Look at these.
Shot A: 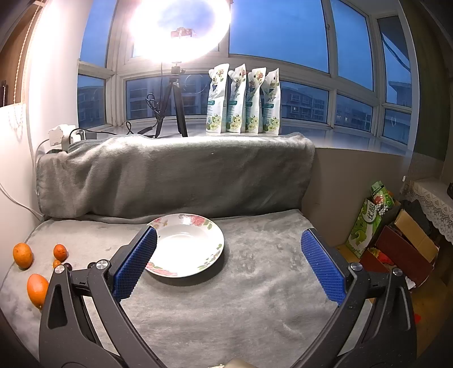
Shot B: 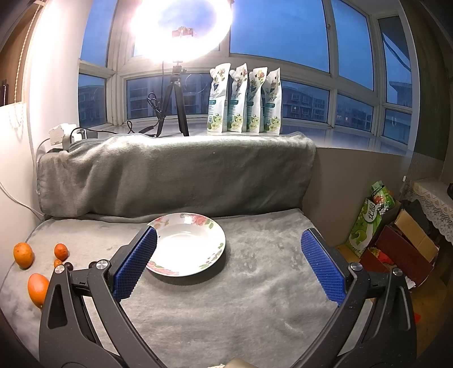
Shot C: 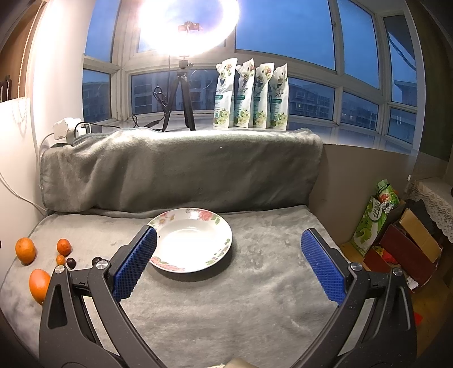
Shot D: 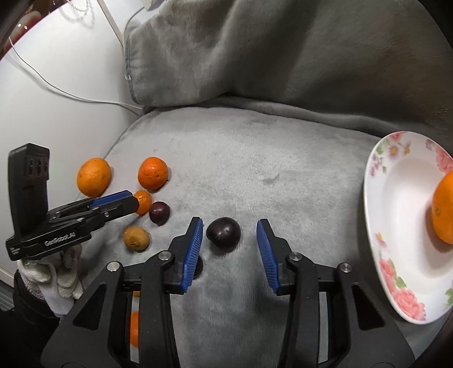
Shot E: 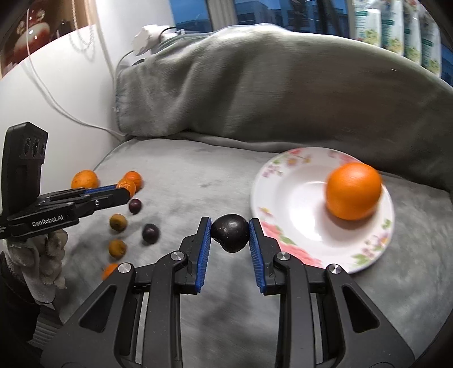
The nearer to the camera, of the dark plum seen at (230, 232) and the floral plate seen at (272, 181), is the dark plum.
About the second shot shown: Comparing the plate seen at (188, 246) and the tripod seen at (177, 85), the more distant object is the tripod.
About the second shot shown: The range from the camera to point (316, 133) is 123.8 cm.
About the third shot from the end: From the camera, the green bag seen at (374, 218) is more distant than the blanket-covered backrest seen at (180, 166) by 11.9 cm.
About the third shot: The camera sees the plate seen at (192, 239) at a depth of 33.5 cm.
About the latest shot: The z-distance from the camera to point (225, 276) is 15.7 cm.
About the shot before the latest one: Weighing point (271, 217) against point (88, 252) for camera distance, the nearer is point (271, 217).
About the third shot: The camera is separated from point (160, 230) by 33.7 cm.
